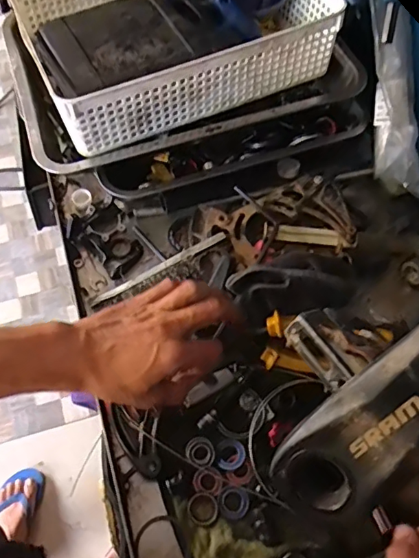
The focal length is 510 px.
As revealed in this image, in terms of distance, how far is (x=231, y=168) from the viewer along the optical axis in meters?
0.60

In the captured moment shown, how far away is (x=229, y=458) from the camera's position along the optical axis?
49.6cm

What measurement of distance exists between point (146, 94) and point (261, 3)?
212 millimetres

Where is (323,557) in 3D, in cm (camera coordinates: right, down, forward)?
(10.3, 25.1, 46.4)

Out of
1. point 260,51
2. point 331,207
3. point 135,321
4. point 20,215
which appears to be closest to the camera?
point 135,321

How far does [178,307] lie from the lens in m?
0.44

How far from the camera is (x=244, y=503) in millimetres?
480

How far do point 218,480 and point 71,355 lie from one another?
0.20 m

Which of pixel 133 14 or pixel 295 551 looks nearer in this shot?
pixel 295 551

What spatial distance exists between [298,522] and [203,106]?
16.83 inches

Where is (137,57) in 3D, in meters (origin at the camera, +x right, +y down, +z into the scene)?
(-0.075, -0.230, 0.518)

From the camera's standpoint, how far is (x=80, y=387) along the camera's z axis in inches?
15.87

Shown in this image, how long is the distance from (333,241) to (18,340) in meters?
0.37

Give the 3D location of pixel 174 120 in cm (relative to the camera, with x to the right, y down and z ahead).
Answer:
(-3.8, -17.3, 54.7)

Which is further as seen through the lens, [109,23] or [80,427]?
[80,427]

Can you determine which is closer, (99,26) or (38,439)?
(99,26)

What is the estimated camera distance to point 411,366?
202 millimetres

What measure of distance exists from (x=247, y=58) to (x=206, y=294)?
25.4 cm

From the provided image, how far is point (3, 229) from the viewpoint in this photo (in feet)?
5.07

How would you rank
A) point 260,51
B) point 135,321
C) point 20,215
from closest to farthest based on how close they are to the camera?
point 135,321 → point 260,51 → point 20,215

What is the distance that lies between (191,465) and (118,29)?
45.4cm

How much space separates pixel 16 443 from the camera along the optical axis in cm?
127.6

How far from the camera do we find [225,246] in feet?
1.89
